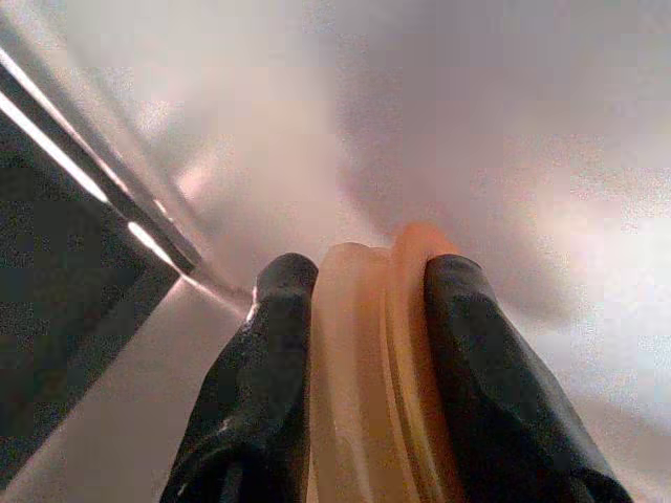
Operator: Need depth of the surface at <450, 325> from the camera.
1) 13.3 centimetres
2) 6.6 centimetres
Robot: 2) 6.6 centimetres
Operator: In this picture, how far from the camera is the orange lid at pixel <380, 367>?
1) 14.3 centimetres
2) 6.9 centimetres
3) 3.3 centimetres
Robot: 2) 6.9 centimetres
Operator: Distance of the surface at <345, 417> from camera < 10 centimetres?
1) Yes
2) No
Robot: 1) Yes
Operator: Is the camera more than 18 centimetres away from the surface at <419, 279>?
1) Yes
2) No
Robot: 2) No
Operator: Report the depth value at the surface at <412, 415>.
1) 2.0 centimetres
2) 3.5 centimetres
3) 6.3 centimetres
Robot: 3) 6.3 centimetres
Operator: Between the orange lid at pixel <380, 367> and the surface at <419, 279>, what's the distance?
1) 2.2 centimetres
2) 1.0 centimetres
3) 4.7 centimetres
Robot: 1) 2.2 centimetres
